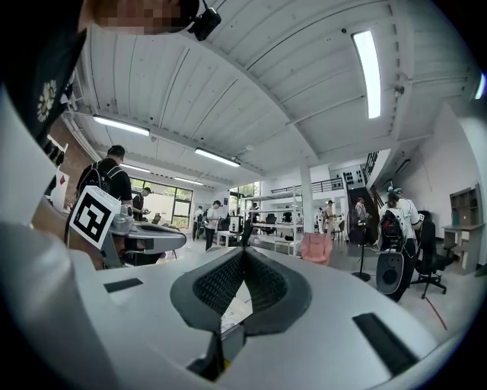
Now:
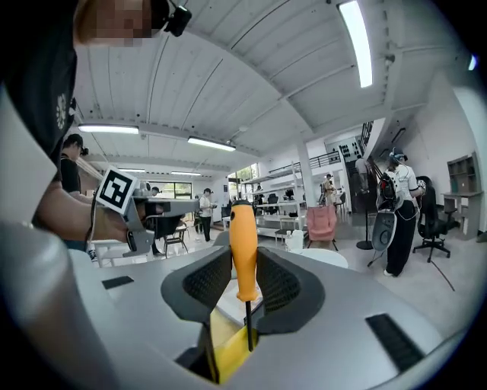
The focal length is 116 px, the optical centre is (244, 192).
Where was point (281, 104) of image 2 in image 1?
[288, 129]
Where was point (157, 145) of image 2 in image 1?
[166, 150]
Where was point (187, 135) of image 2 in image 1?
[195, 145]
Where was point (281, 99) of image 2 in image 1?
[289, 124]
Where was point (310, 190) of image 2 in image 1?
[309, 215]
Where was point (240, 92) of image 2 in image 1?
[251, 112]
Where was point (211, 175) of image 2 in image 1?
[214, 186]
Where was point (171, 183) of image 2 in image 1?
[173, 187]
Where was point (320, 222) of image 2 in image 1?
[315, 249]
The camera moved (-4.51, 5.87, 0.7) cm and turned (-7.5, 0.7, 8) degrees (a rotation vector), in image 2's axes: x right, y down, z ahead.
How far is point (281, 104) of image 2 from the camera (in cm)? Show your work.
Match in image 1: (288, 129)
Lens distortion: too large to triangulate
Depth ≈ 188.5 cm
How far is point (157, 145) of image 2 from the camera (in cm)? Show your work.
Match in image 1: (166, 150)
Lens distortion: too large to triangulate
Depth ≈ 278.1 cm
